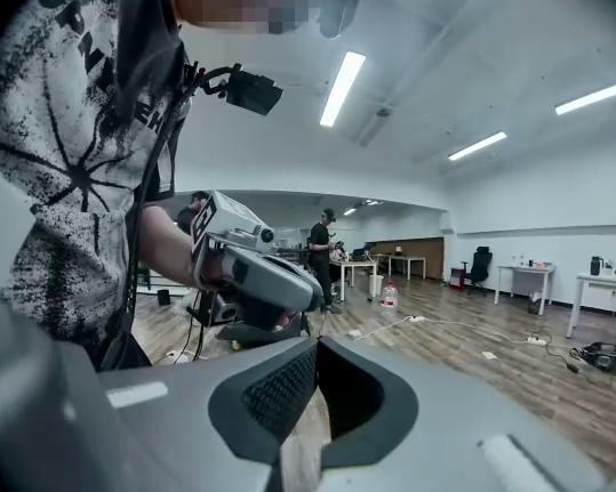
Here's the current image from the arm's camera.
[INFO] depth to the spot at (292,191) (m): 3.85
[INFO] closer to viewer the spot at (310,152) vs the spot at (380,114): spot at (380,114)
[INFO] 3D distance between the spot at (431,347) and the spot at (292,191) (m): 3.82
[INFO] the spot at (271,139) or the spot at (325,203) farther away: spot at (325,203)
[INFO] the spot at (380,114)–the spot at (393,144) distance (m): 1.12
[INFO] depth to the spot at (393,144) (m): 3.82
